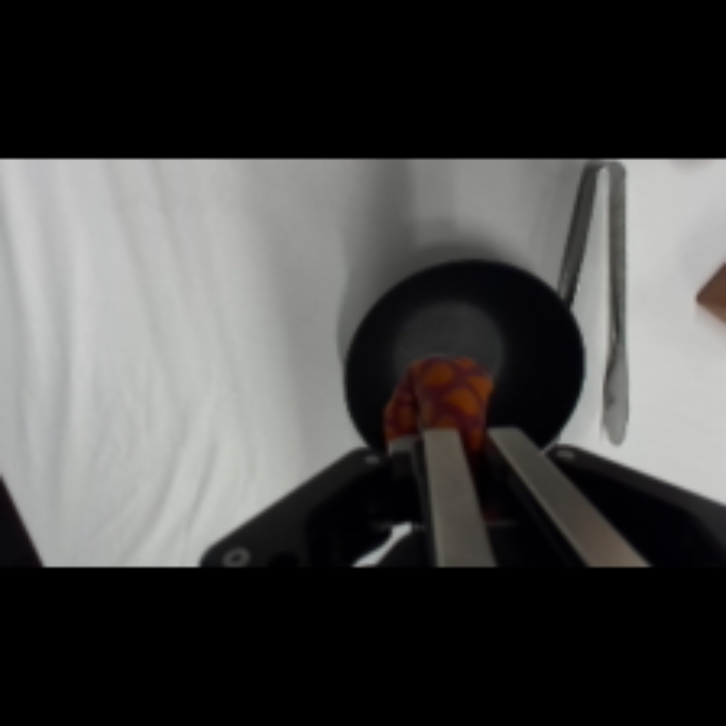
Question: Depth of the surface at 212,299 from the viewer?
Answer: 13 inches

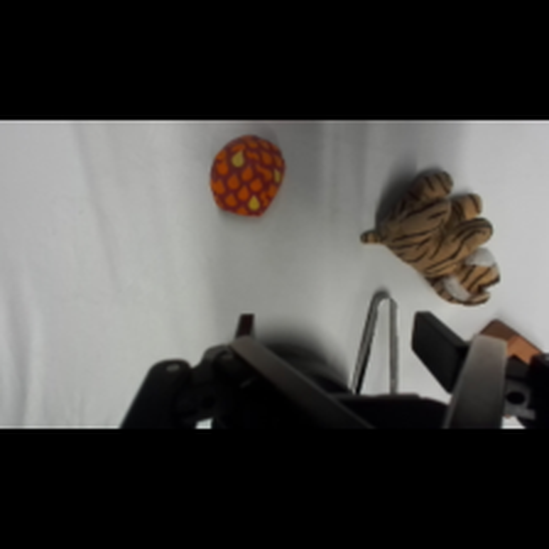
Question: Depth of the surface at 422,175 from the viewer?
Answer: 12 inches

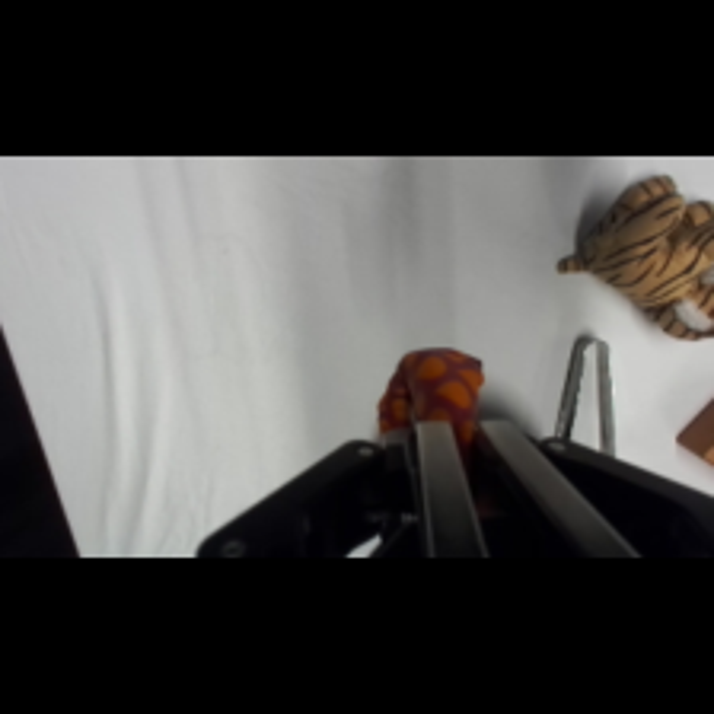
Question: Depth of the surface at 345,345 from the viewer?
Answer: 15 inches

